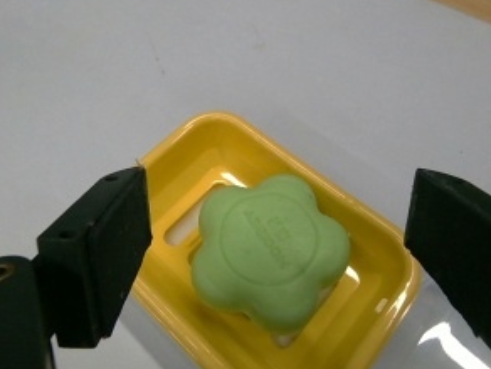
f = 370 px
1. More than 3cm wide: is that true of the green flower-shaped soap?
Yep
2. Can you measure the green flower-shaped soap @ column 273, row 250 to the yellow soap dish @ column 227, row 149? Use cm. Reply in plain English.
My estimate is 7.2cm.
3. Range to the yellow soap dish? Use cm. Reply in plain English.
Estimated at 19.4cm.
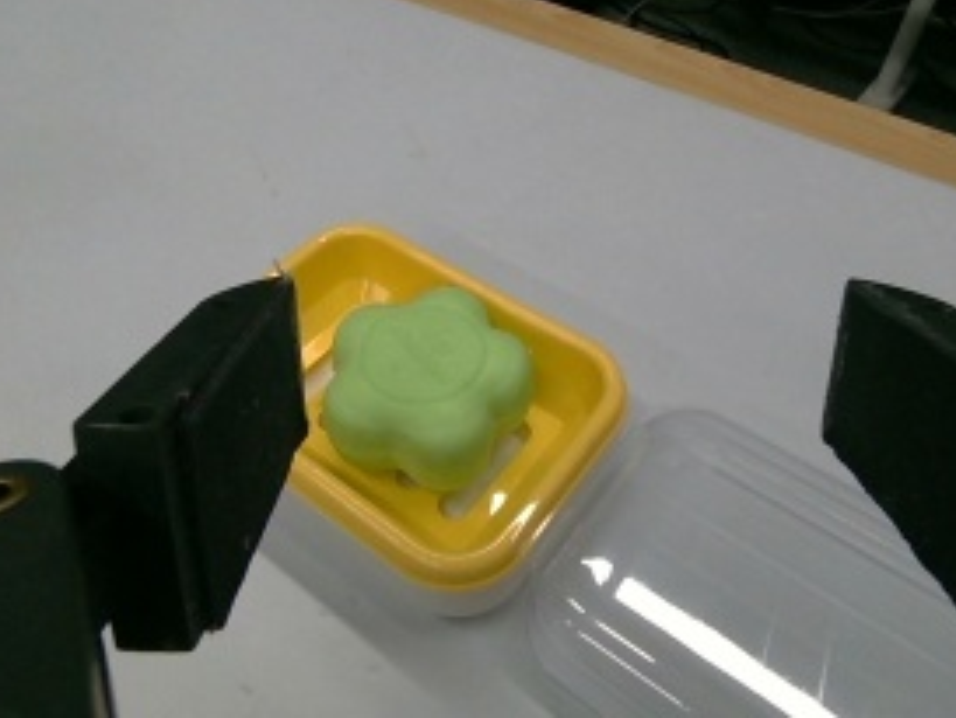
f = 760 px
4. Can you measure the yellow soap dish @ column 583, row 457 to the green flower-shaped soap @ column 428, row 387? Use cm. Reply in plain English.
My estimate is 4.9cm.
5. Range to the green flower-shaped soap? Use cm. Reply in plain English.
Estimated at 22.1cm.
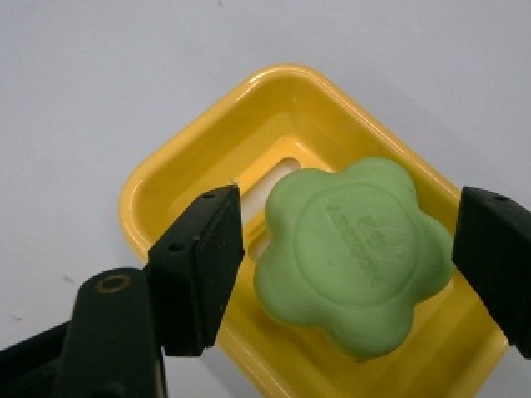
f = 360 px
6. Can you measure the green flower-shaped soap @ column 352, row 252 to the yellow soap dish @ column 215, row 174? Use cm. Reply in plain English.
My estimate is 7.0cm.
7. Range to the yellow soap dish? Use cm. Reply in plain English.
Estimated at 14.7cm.
